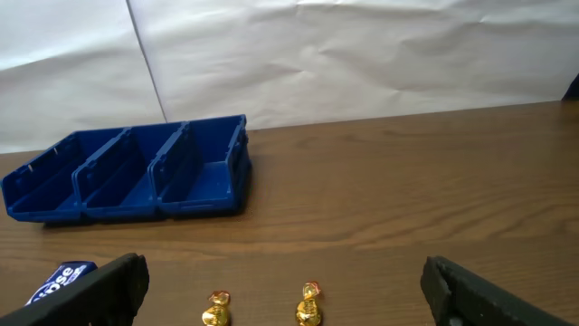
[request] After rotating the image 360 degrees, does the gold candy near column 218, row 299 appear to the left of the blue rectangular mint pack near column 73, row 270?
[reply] No.
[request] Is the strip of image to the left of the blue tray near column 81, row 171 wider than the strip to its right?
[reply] No.
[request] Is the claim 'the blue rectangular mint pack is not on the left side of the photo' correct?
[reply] No.
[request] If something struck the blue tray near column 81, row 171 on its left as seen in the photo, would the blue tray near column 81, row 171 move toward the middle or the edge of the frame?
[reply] The middle.
